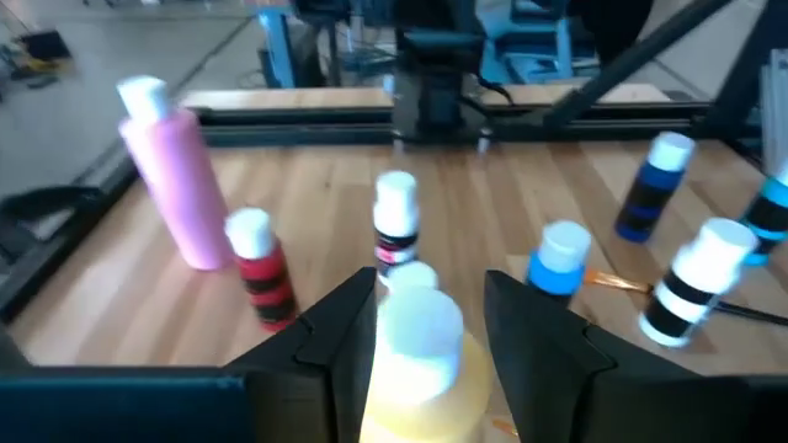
* **the tall pink squeeze bottle located at <160, 128> actual length:** 0.166 m
* **required jaw opening for the white cap located at <140, 90>:** 0.028 m
